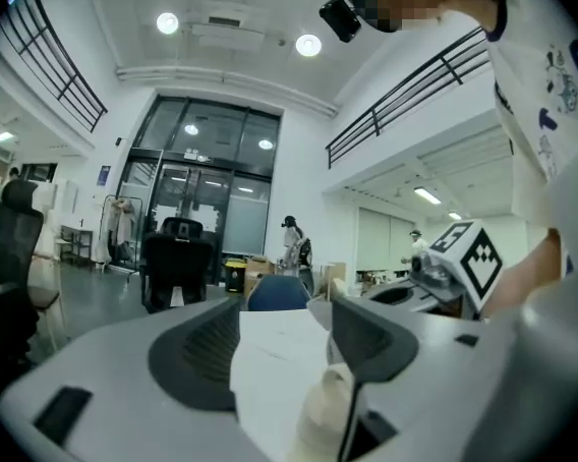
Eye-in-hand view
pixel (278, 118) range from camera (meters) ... 3.6
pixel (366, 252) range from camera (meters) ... 3.9
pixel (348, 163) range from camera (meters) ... 2.6
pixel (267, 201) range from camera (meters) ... 3.4
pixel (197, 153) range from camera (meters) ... 2.8
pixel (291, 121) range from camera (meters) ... 3.4
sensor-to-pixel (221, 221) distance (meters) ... 3.0
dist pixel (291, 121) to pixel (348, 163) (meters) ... 2.0
